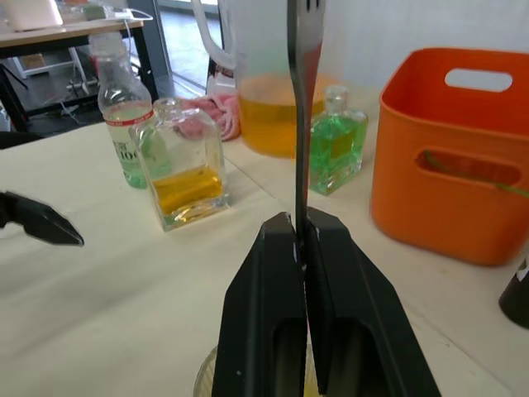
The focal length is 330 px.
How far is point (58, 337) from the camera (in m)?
0.280
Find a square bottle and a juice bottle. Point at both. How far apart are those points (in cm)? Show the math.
Square bottle: at (183, 165), depth ~ 36.4 cm
Juice bottle: at (125, 120), depth ~ 40.7 cm
Gap in the image plane ~ 10.5 cm
Depth gap = 40.7 - 36.4 = 4.3 cm
Total distance = sqrt(gap in the image plane**2 + depth gap**2) = sqrt(10.5**2 + 4.3**2) = 11.3 cm
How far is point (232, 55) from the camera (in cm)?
49.2
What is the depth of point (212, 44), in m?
0.473
